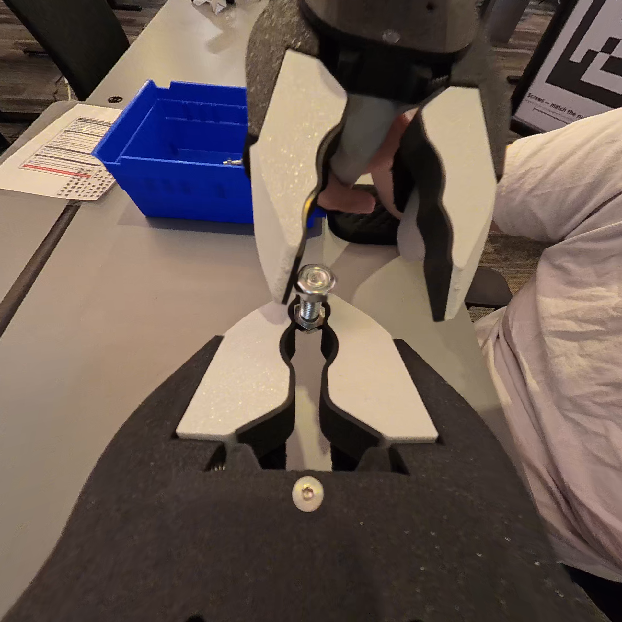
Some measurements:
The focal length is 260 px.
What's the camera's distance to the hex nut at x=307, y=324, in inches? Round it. About 4 in.
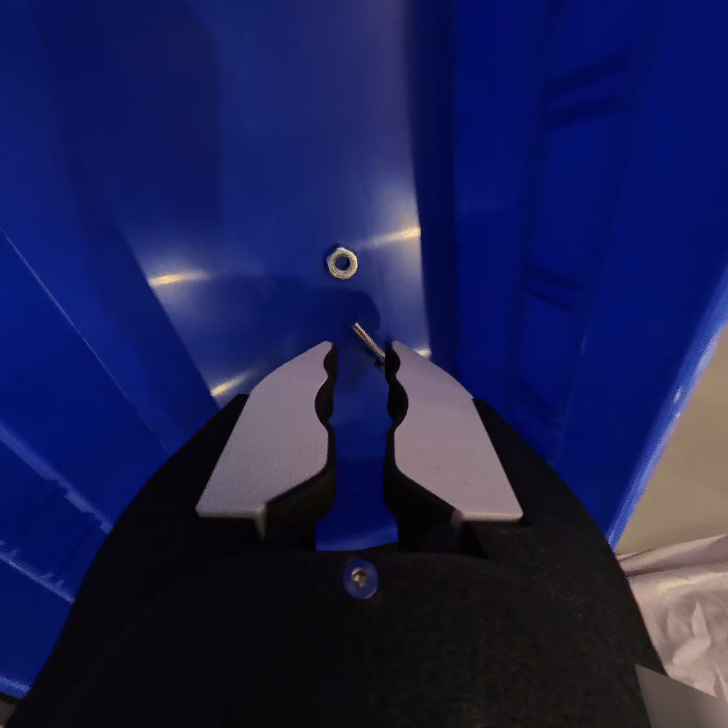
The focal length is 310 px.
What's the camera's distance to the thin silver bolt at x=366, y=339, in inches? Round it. About 6 in.
